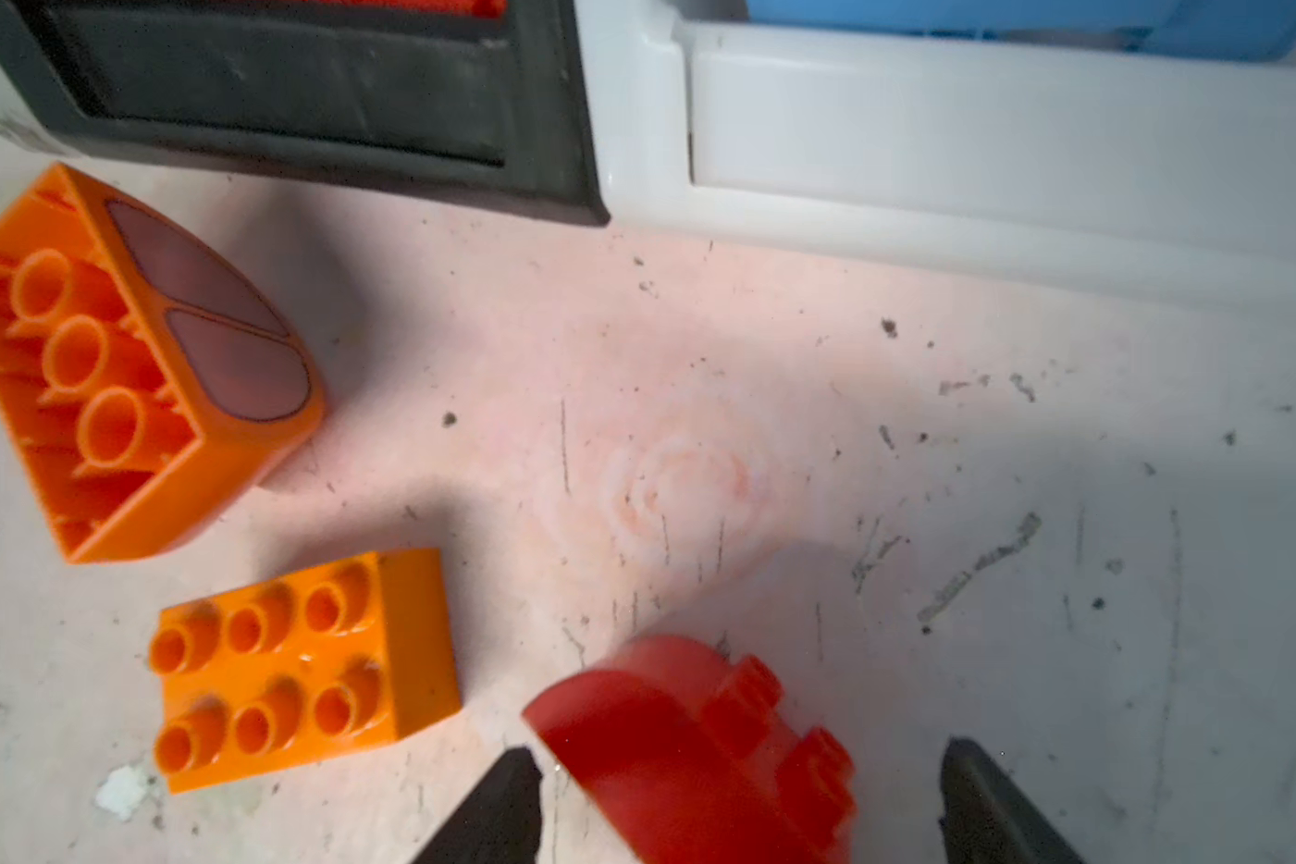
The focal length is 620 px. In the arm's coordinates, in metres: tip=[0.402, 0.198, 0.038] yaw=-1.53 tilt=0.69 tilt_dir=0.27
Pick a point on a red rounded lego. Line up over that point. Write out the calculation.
Red rounded lego: at (694, 762)
Going straight down, the gripper lands at: (726, 771)
Offset right in the picture: about -0.003 m
Offset up in the picture: about 0.003 m
Picture right, in the arm's axes = (cos(yaw), sin(yaw)) = (cos(-1.53), sin(-1.53)) = (0.041, -0.999)
Picture up, in the arm's axes = (-sin(yaw), cos(yaw)) = (0.999, 0.041)
Move = offset right * picture right + offset up * picture up = -0.003 * (0.041, -0.999) + 0.003 * (0.999, 0.041) = (0.003, 0.003) m
Goal = tip + move = (0.402, 0.198) + (0.003, 0.003) = (0.405, 0.201) m
Length of the move = sqrt(0.003^2 + 0.003^2) = 0.004 m
Lined up to begin with (within 0.02 m)? 0.004 < 0.02, so yes
